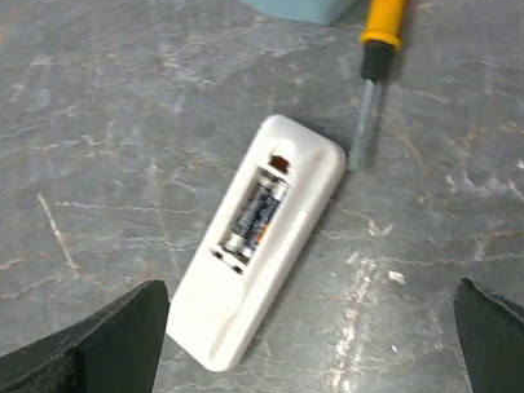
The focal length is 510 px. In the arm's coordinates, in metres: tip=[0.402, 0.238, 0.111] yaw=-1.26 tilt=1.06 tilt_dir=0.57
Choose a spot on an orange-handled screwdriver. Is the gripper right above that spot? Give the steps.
Orange-handled screwdriver: pixel (382, 10)
Going straight down, the gripper lands at: (397, 291)
Gap right in the picture: about 0.003 m
Gap up in the picture: about 0.128 m
Picture right, in the arm's axes = (cos(yaw), sin(yaw)) = (cos(-1.26), sin(-1.26)) = (0.306, -0.952)
Picture up, in the arm's axes = (-sin(yaw), cos(yaw)) = (0.952, 0.306)
Move = gap right * picture right + gap up * picture up = 0.003 * (0.306, -0.952) + 0.128 * (0.952, 0.306) = (0.123, 0.036) m
Goal = tip + move = (0.402, 0.238) + (0.123, 0.036) = (0.525, 0.274) m
Length of the move = sqrt(0.123^2 + 0.036^2) = 0.128 m
Lined up (within 0.02 m)? 0.128 >= 0.02, so no
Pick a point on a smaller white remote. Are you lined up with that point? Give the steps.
Smaller white remote: pixel (258, 243)
Going straight down, the gripper lands at: (397, 291)
Gap right in the picture: about -0.063 m
Gap up in the picture: about 0.024 m
Picture right, in the arm's axes = (cos(yaw), sin(yaw)) = (cos(-1.26), sin(-1.26)) = (0.306, -0.952)
Picture up, in the arm's axes = (-sin(yaw), cos(yaw)) = (0.952, 0.306)
Move = gap right * picture right + gap up * picture up = -0.063 * (0.306, -0.952) + 0.024 * (0.952, 0.306) = (0.004, 0.067) m
Goal = tip + move = (0.402, 0.238) + (0.004, 0.067) = (0.406, 0.305) m
Length of the move = sqrt(0.004^2 + 0.067^2) = 0.067 m
Lined up (within 0.02 m)? 0.067 >= 0.02, so no
